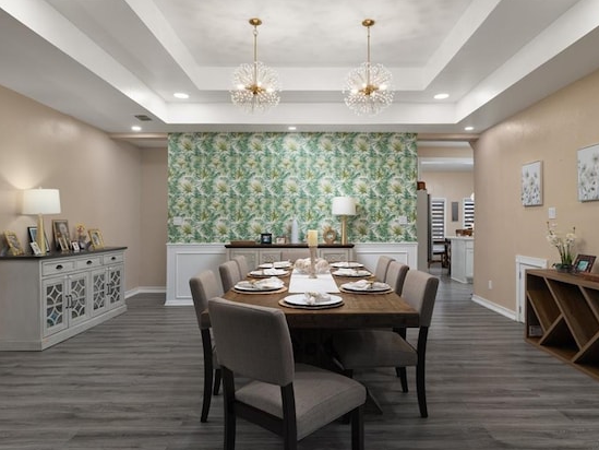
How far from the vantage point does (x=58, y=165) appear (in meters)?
4.66

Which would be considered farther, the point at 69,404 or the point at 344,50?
the point at 344,50

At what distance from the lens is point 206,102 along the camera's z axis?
16.6ft

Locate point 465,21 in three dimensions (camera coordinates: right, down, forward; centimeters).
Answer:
(137, -168, 322)

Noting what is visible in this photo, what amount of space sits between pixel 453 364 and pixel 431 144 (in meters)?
5.07

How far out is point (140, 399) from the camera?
2.59 metres

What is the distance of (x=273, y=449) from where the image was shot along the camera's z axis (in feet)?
6.54

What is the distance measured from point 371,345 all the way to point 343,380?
553mm

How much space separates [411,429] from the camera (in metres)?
2.15

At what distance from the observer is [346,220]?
5.54 m

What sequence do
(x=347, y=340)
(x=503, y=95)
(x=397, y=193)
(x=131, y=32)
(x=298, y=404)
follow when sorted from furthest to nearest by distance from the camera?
(x=397, y=193)
(x=503, y=95)
(x=131, y=32)
(x=347, y=340)
(x=298, y=404)

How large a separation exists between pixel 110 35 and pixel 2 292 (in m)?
2.48

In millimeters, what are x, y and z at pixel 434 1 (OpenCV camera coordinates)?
(1054, -1736, 3042)

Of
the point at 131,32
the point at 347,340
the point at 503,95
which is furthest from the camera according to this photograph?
the point at 503,95

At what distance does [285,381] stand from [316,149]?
446 centimetres

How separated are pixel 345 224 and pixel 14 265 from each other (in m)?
3.70

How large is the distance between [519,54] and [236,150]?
11.9 feet

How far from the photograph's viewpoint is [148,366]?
10.5 feet

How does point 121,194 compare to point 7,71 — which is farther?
point 121,194

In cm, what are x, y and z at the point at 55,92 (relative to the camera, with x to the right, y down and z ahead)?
(-239, -130, 396)

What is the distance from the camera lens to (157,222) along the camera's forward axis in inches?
266

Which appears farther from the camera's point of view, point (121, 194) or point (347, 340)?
point (121, 194)

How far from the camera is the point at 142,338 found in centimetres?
400
